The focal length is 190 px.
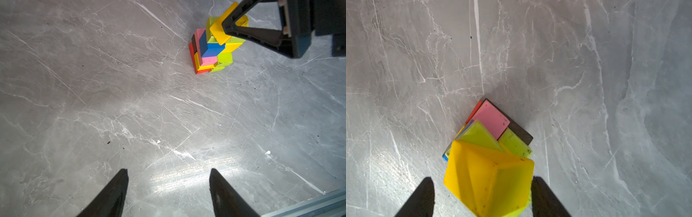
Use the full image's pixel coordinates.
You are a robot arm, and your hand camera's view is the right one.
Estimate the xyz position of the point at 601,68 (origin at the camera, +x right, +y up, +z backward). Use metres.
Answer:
(0.091, 0.045, -0.230)

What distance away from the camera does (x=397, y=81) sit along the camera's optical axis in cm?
18.9

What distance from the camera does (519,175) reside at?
11.7cm

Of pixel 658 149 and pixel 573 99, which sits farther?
pixel 658 149

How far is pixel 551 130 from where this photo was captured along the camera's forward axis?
0.228m

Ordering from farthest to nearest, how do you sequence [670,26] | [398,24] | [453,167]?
[670,26], [398,24], [453,167]

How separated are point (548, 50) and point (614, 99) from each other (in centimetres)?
9.1

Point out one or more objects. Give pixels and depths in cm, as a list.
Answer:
- yellow roof block [488,187]: 10.0 cm

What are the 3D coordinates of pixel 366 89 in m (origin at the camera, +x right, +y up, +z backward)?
(-0.175, 0.019, -0.184)

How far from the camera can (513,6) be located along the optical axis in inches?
8.04

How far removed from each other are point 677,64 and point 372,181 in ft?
1.214

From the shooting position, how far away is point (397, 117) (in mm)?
194

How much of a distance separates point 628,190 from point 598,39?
16.2cm

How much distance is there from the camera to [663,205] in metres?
0.259

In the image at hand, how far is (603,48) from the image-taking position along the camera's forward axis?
22.8 cm

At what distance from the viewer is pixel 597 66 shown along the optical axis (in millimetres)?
229

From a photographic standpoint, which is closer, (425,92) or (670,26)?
(425,92)

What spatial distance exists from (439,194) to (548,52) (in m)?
0.196
